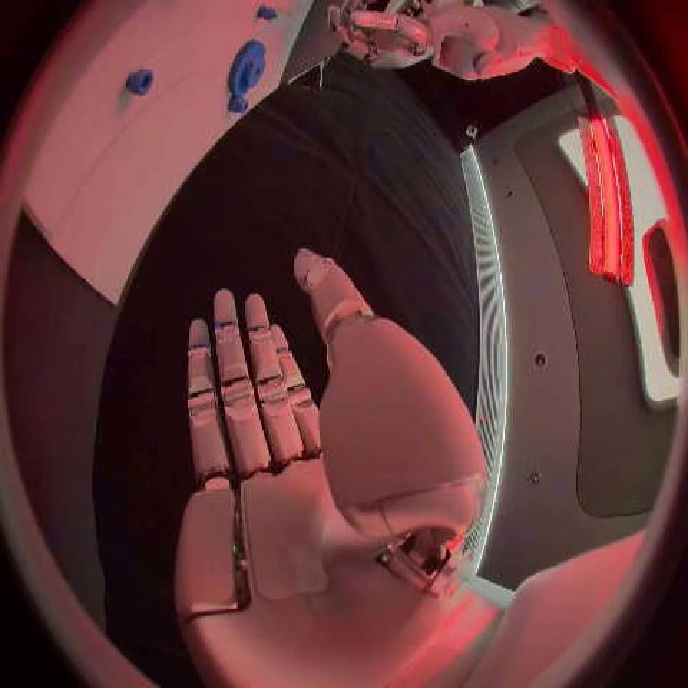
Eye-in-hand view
closer one? the point at <443, 214> / the point at <356, 247>
a) the point at <443, 214>
b) the point at <356, 247>
Answer: b) the point at <356, 247>
Let me know the depth of the point at <469, 194>.
a) 38.2 centimeters
b) 80.5 centimeters
c) 169.8 centimeters
d) 357.9 centimeters
Answer: c) 169.8 centimeters
In this picture, how far from the camera is the point at <463, 373>?
a) 119.9 centimeters
b) 76.9 centimeters
Answer: a) 119.9 centimeters
